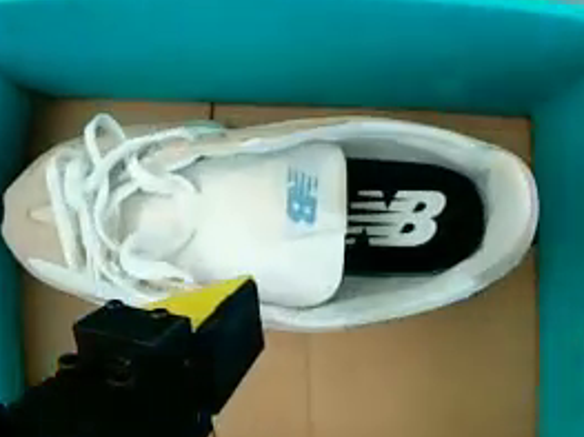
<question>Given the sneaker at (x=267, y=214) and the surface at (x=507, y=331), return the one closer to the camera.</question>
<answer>Looks like the sneaker at (x=267, y=214).</answer>
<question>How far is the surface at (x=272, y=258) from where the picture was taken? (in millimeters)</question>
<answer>Its depth is about 188 millimeters.</answer>
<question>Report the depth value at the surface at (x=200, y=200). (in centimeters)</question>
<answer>I'd say 20.0 centimeters.</answer>
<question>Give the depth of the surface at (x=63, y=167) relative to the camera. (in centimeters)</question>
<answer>Depth: 20.5 centimeters.</answer>
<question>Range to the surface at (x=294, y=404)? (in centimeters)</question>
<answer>Somewhere near 27.8 centimeters.</answer>
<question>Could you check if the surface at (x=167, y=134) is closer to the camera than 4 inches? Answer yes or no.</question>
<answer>no</answer>
